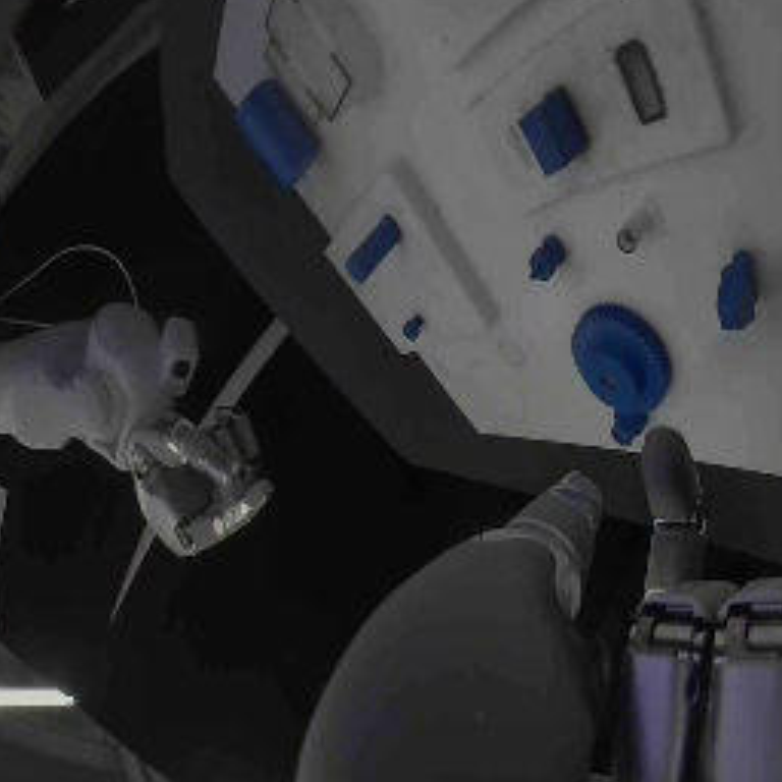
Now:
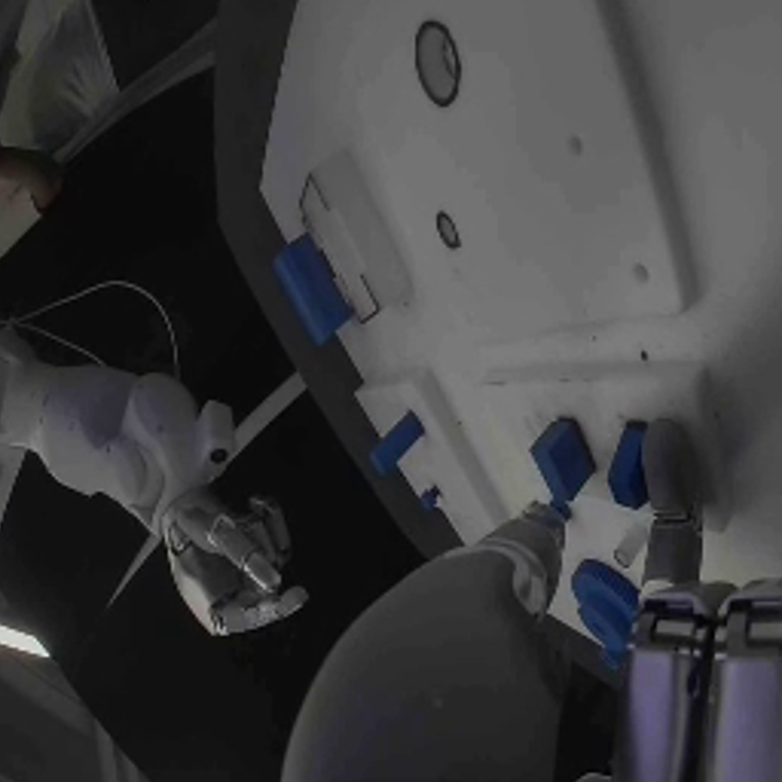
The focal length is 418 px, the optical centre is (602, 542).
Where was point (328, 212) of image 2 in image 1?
[296, 6]
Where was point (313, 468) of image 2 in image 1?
[293, 426]
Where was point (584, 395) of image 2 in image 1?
[572, 49]
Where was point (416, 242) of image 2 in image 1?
[387, 5]
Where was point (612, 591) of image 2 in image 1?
[618, 322]
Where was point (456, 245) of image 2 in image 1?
out of view
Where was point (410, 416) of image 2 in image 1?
[384, 222]
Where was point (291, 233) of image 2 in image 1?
[249, 103]
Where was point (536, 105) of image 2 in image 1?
out of view
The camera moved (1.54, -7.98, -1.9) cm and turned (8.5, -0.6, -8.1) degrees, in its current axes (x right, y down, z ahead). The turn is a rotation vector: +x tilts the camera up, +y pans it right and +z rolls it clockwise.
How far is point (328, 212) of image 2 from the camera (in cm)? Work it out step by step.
In image 1: (296, 6)
Lens distortion: too large to triangulate
Depth ≈ 15.0 cm
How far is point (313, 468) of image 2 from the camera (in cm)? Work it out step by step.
In image 1: (293, 426)
Lens distortion: too large to triangulate
Depth ≈ 128.7 cm
